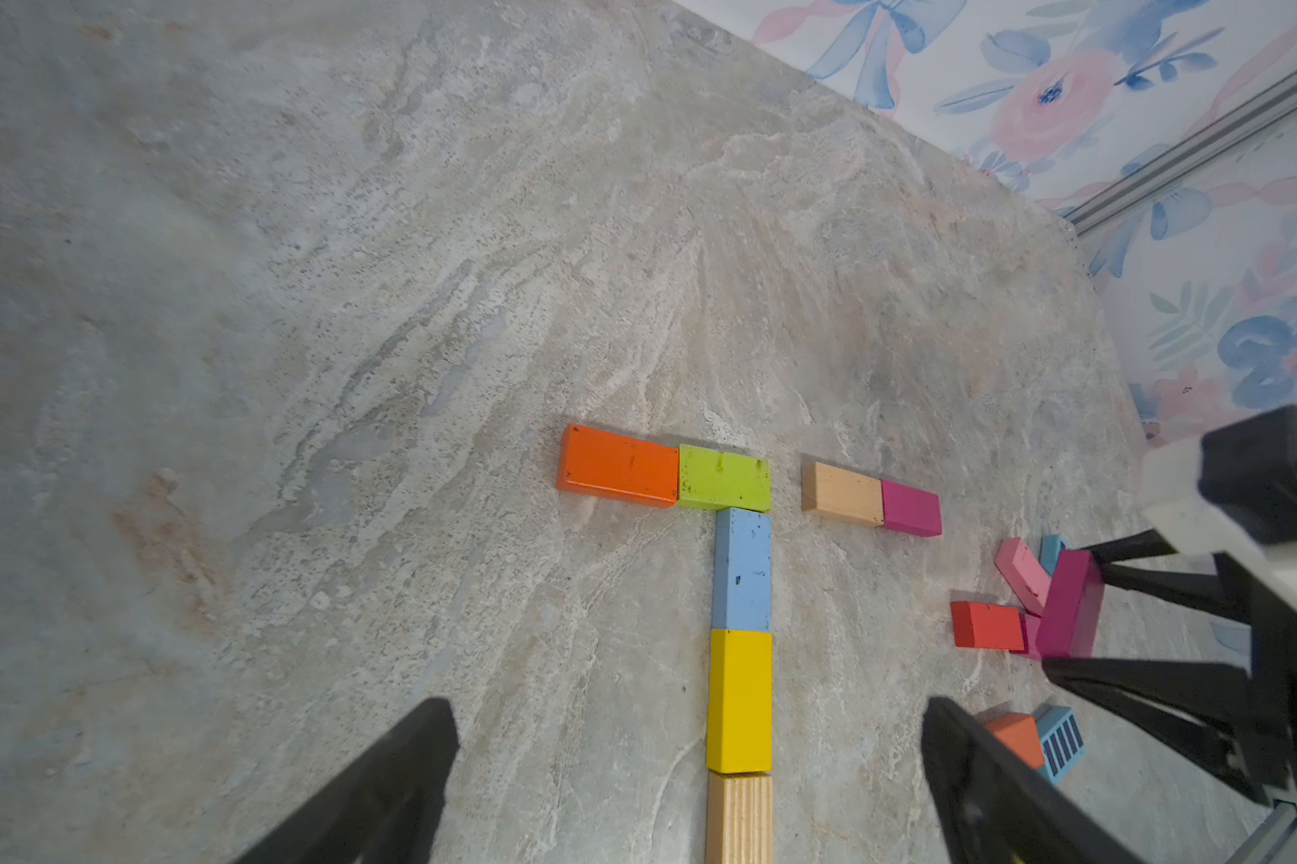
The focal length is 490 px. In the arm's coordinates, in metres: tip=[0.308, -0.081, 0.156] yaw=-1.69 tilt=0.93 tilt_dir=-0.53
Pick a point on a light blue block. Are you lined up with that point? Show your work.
Light blue block: pixel (741, 529)
Going straight down, the gripper lands at: (533, 673)
Error right in the image ~ 0.102 m
Error up in the image ~ 0.065 m
Image right, in the arm's axes = (cos(yaw), sin(yaw)) = (cos(-1.69), sin(-1.69)) = (-0.119, -0.993)
Image up, in the arm's axes = (-sin(yaw), cos(yaw)) = (0.993, -0.119)
Move = error right * image right + error up * image up = 0.102 * (-0.119, -0.993) + 0.065 * (0.993, -0.119) = (0.052, -0.109) m
Goal = tip + move = (0.308, -0.081) + (0.052, -0.109) = (0.360, -0.190) m
Length of the move = sqrt(0.052**2 + (-0.109)**2) = 0.121 m
Lined up (within 0.02 m)? 0.121 >= 0.02, so no
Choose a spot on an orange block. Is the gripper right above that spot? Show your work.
Orange block: pixel (610, 465)
Going straight down, the gripper lands at: (533, 673)
Error right in the image ~ 0.024 m
Error up in the image ~ 0.087 m
Image right, in the arm's axes = (cos(yaw), sin(yaw)) = (cos(-1.69), sin(-1.69)) = (-0.119, -0.993)
Image up, in the arm's axes = (-sin(yaw), cos(yaw)) = (0.993, -0.119)
Move = error right * image right + error up * image up = 0.024 * (-0.119, -0.993) + 0.087 * (0.993, -0.119) = (0.084, -0.034) m
Goal = tip + move = (0.308, -0.081) + (0.084, -0.034) = (0.392, -0.115) m
Length of the move = sqrt(0.084**2 + (-0.034)**2) = 0.091 m
Lined up (within 0.02 m)? 0.091 >= 0.02, so no
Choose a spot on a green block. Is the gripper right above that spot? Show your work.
Green block: pixel (722, 480)
Going straight down, the gripper lands at: (533, 673)
Error right in the image ~ 0.089 m
Error up in the image ~ 0.089 m
Image right, in the arm's axes = (cos(yaw), sin(yaw)) = (cos(-1.69), sin(-1.69)) = (-0.119, -0.993)
Image up, in the arm's axes = (-sin(yaw), cos(yaw)) = (0.993, -0.119)
Move = error right * image right + error up * image up = 0.089 * (-0.119, -0.993) + 0.089 * (0.993, -0.119) = (0.078, -0.099) m
Goal = tip + move = (0.308, -0.081) + (0.078, -0.099) = (0.386, -0.180) m
Length of the move = sqrt(0.078**2 + (-0.099)**2) = 0.126 m
Lined up (within 0.02 m)? 0.126 >= 0.02, so no
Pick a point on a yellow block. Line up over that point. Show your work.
Yellow block: pixel (741, 651)
Going straight down, the gripper lands at: (533, 673)
Error right in the image ~ 0.100 m
Error up in the image ~ 0.007 m
Image right, in the arm's axes = (cos(yaw), sin(yaw)) = (cos(-1.69), sin(-1.69)) = (-0.119, -0.993)
Image up, in the arm's axes = (-sin(yaw), cos(yaw)) = (0.993, -0.119)
Move = error right * image right + error up * image up = 0.100 * (-0.119, -0.993) + 0.007 * (0.993, -0.119) = (-0.005, -0.100) m
Goal = tip + move = (0.308, -0.081) + (-0.005, -0.100) = (0.303, -0.181) m
Length of the move = sqrt((-0.005)**2 + (-0.100)**2) = 0.100 m
Already lined up (within 0.02 m)? 0.100 >= 0.02, so no
